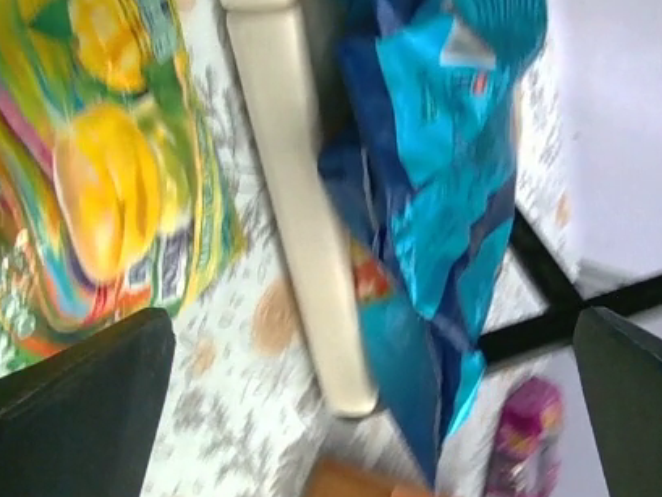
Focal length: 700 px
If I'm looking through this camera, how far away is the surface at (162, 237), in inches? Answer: 8.4 in
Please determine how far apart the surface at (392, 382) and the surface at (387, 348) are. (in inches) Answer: 0.7 in
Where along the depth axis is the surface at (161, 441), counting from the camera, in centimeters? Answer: 28.1 cm
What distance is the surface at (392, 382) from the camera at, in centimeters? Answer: 34.3 cm
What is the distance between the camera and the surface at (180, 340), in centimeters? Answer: 27.5 cm
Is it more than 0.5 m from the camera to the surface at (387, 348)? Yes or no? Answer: no
